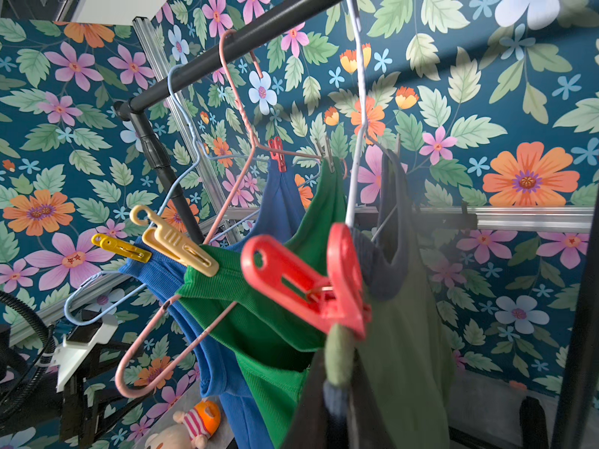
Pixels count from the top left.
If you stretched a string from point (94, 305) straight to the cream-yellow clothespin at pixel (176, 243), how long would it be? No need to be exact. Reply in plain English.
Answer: Roughly 0.67 m in a straight line.
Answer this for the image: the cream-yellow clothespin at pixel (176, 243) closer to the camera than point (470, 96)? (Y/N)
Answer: Y
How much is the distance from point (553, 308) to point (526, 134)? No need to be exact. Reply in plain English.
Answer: It comes to 0.30 m.
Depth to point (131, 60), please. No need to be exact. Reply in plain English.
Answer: About 0.73 m.
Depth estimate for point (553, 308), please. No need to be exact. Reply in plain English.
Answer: About 0.40 m.
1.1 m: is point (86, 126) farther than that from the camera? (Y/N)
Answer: N
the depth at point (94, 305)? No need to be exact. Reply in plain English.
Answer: Around 0.70 m.
